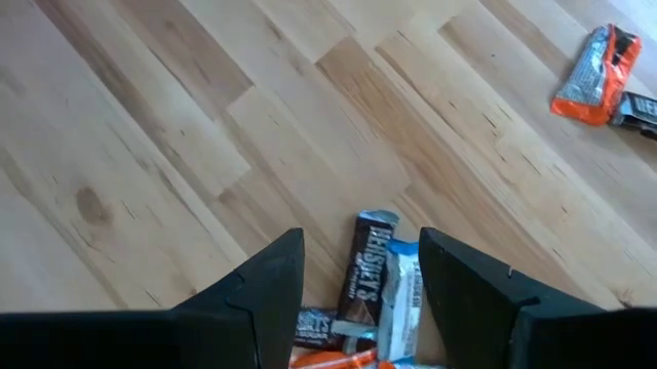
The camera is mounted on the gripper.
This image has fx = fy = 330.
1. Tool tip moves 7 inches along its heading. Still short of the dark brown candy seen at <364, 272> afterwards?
nope
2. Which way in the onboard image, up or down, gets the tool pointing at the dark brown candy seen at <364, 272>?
down
